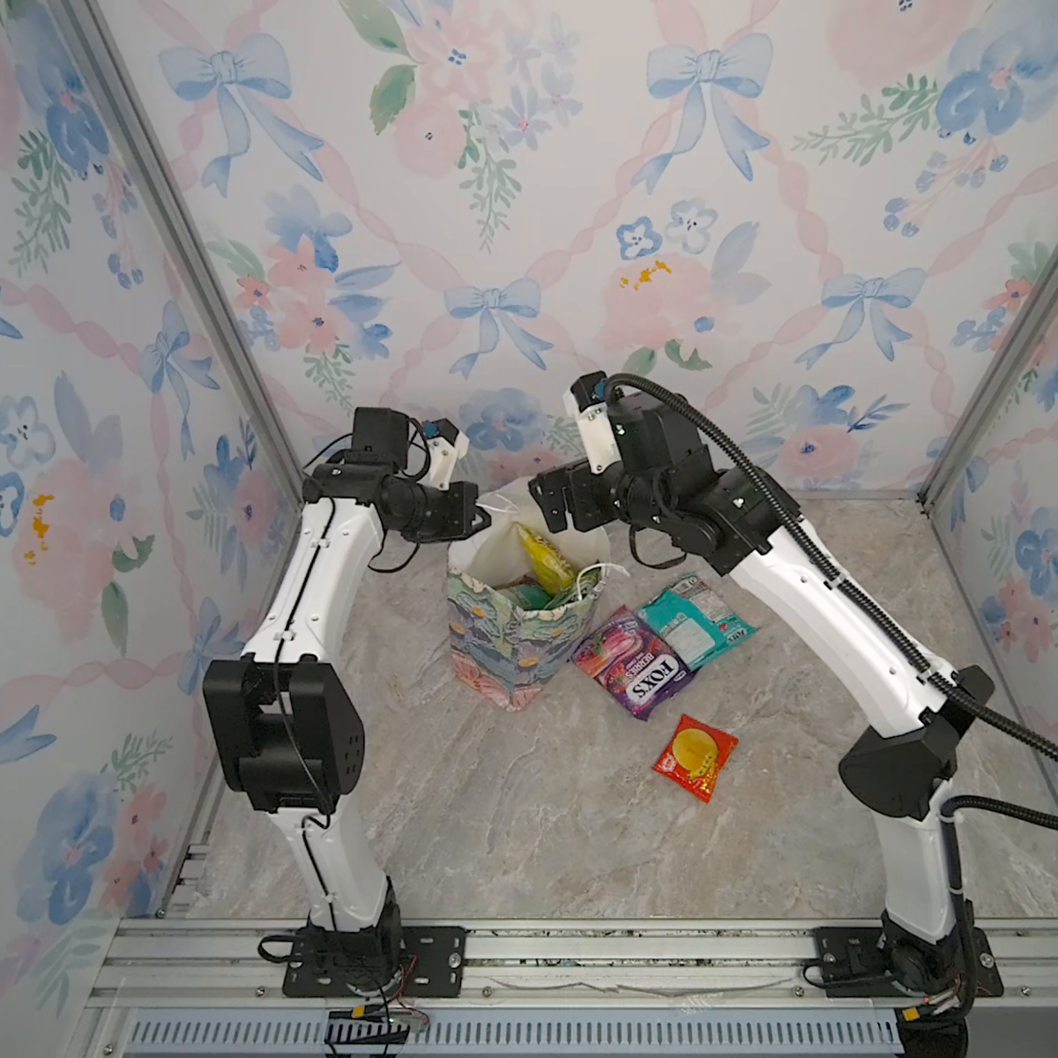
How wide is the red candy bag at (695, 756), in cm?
8.7
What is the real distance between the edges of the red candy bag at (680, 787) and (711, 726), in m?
0.094
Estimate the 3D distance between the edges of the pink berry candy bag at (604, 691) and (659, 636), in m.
0.123
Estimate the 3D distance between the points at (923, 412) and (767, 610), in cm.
44.6
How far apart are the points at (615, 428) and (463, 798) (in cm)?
56.9
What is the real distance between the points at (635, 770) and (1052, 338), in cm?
87.4
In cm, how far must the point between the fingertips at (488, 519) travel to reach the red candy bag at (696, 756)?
42.8
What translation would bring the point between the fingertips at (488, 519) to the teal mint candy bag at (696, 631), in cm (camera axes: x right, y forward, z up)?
30.2, 13.4, -16.3
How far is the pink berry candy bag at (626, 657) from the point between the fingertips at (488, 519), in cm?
29.6
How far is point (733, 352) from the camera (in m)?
1.051
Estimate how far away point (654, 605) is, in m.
1.057
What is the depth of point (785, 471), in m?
1.231
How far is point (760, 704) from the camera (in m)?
0.970
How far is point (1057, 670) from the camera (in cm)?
94.2
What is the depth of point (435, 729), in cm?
93.9
